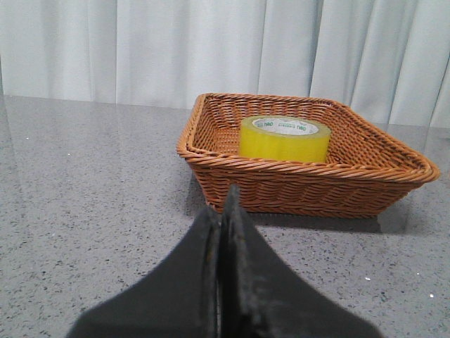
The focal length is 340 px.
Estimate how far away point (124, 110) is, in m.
0.734
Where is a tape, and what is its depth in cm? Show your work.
Location: (285, 138)
Edge pixels: (240, 133), (328, 144)
Apparent span = sqrt((328 - 240)^2 + (144 - 133)^2) = 89 px
Physical span ≈ 10.5 cm
Distance from the camera = focal length * physical span / apparent span = 340 * 10.5 / 89 = 40.1 cm
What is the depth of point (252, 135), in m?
0.400
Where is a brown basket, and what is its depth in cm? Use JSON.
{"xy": [302, 186], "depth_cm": 31.2}
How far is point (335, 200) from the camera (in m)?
0.327
